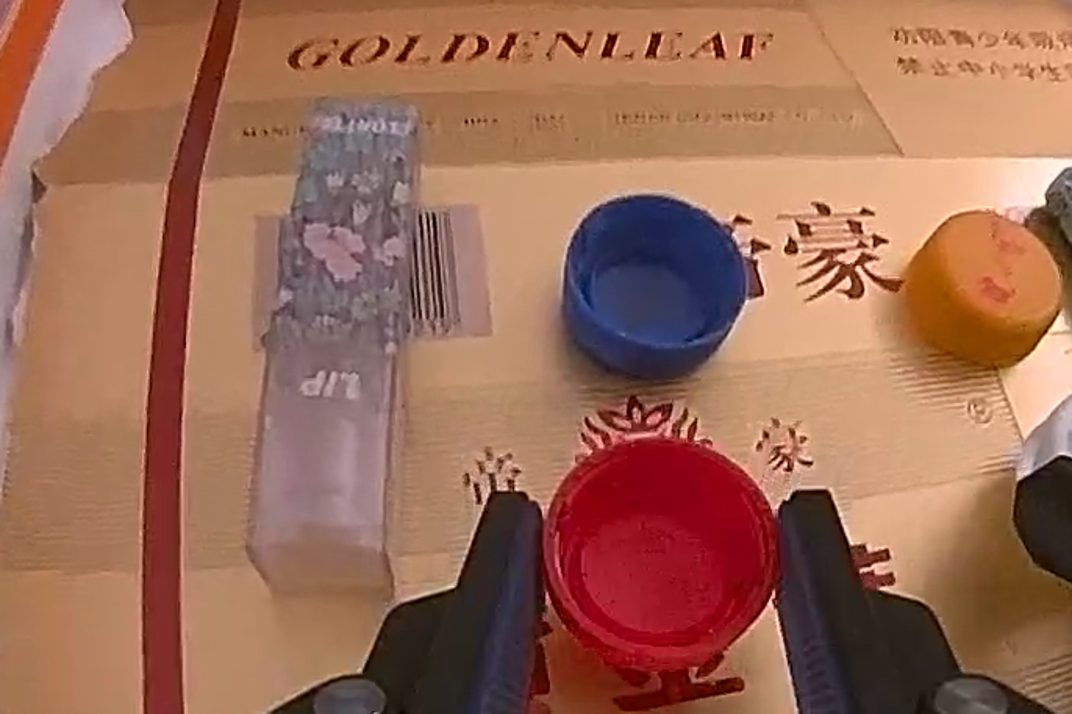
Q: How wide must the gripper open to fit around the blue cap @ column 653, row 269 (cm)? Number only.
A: 3.0
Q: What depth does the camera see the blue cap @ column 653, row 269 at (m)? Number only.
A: 0.164
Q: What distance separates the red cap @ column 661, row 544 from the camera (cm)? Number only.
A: 12.4
